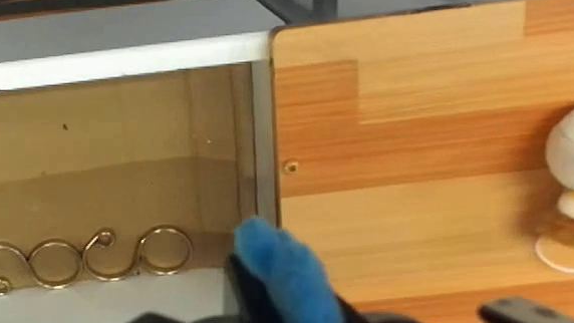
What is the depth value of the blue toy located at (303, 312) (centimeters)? 13.9 cm
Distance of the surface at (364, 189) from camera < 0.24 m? No
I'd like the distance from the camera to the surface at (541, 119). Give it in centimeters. 35.6 cm
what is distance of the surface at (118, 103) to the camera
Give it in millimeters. 411 mm
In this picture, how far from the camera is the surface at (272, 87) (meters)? 0.338 m
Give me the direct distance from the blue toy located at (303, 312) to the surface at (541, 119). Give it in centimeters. 24.6 cm
